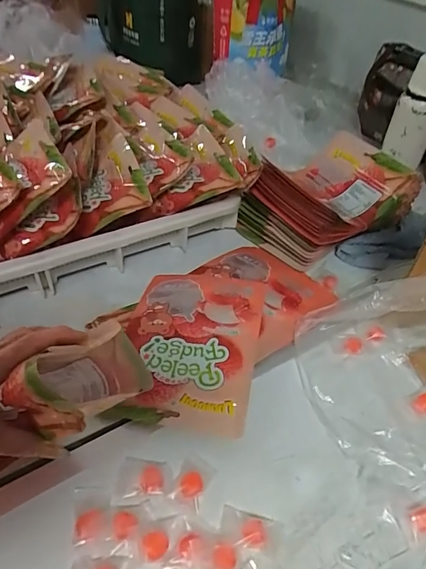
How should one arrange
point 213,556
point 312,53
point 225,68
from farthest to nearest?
point 312,53
point 225,68
point 213,556

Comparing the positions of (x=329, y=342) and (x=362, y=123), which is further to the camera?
(x=362, y=123)

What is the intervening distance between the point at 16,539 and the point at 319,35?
4.222 feet

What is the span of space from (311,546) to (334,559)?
21mm

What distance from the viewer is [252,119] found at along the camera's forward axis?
83.2cm

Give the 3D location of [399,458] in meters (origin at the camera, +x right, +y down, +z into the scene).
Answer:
(0.188, 0.174, 0.414)

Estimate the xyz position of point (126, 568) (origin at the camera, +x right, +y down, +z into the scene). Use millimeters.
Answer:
(-70, 229, 335)

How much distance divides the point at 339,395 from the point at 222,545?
0.673 ft

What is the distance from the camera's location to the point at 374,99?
95.2 cm

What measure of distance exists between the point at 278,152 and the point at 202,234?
271mm

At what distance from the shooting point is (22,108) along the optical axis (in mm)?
720

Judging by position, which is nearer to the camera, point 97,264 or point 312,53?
point 97,264

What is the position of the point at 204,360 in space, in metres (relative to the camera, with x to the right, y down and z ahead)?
(-0.009, 0.085, 0.470)

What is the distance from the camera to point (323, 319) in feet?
1.685

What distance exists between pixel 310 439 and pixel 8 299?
414 mm

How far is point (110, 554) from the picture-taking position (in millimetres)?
341

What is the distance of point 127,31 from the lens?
3.520 ft

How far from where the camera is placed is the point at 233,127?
724 millimetres

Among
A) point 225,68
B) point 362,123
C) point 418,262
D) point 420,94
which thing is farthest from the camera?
point 362,123

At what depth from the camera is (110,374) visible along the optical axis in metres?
0.374

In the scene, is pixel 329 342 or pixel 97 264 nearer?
pixel 329 342

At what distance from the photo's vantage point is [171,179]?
1.925ft

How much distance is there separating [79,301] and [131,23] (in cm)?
81.0
